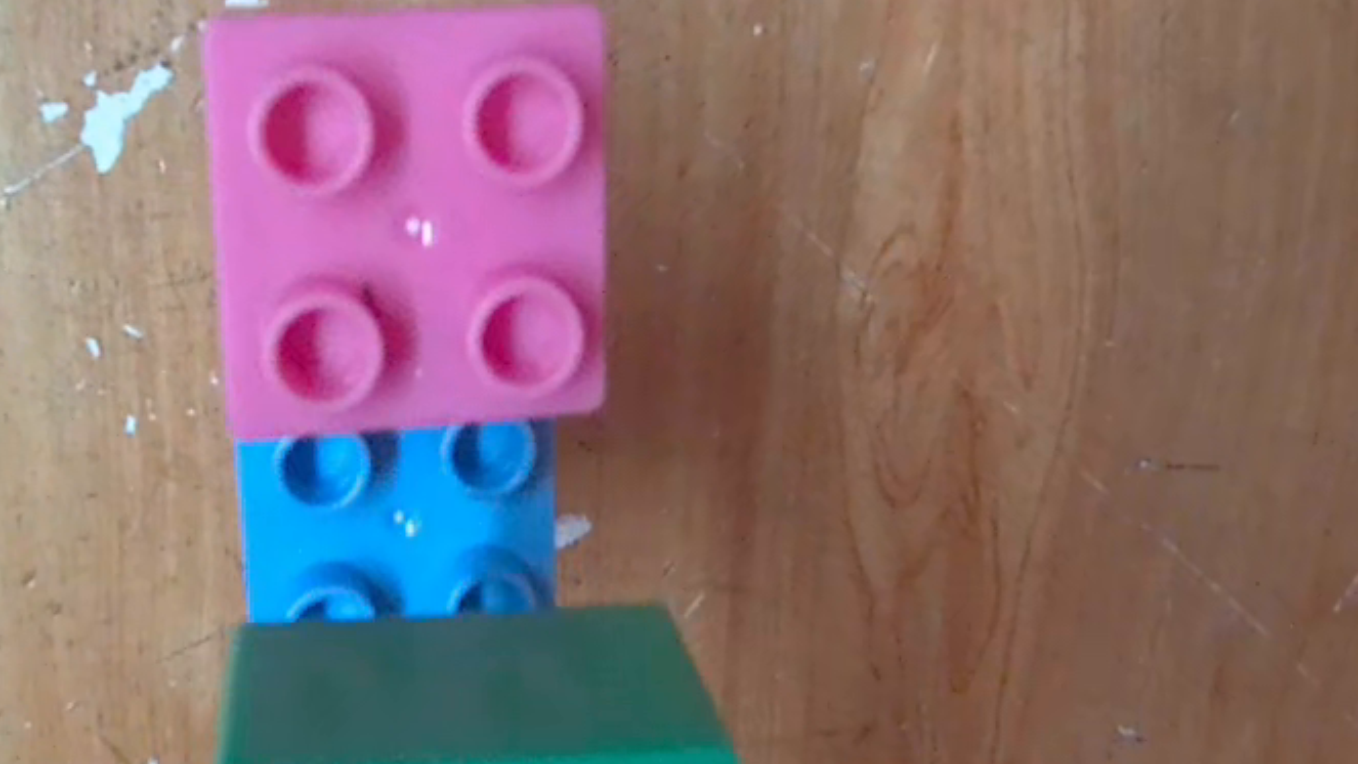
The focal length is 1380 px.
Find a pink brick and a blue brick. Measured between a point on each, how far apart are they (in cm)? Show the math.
Pink brick: pixel (404, 134), depth ≈ 9.4 cm
Blue brick: pixel (390, 519), depth ≈ 10.4 cm
Gap in the image plane ≈ 2.6 cm
Depth gap = 10.4 − 9.4 = 1.0 cm
Distance = √(gap in the image plane² + depth gap²) = √(2.6² + 1.0²) = 2.8 cm
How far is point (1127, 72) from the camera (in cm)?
22.7
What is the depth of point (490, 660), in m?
0.090
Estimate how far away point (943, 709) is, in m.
0.251
